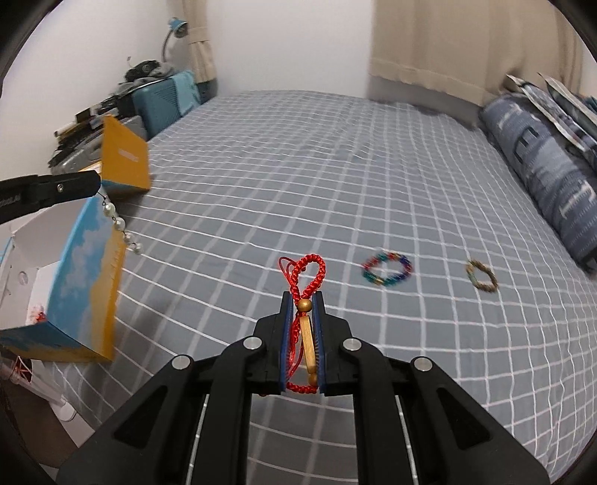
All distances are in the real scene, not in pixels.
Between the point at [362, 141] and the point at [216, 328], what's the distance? 64 cm
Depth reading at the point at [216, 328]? 23 cm
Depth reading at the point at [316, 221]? 36 cm
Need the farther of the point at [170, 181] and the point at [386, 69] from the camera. the point at [386, 69]
